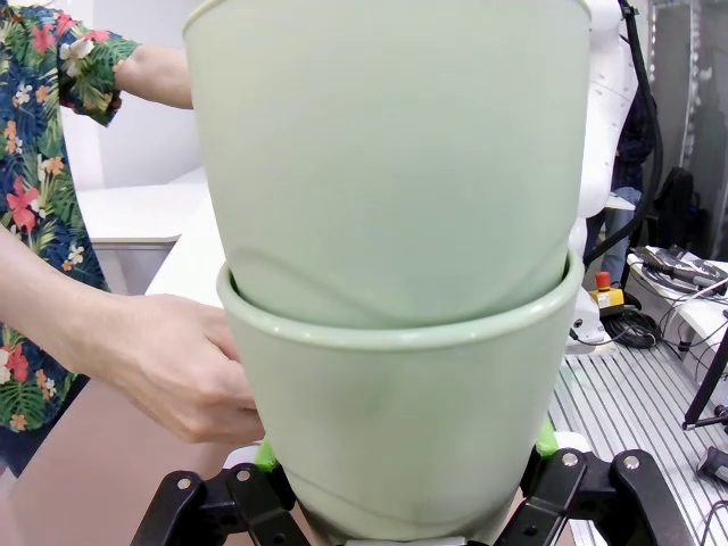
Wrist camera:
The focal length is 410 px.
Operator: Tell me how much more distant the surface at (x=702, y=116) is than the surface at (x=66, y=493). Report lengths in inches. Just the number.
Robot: 74.8
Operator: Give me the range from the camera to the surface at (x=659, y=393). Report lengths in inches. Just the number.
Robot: 26.2
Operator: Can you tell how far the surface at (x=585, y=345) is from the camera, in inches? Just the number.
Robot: 31.4
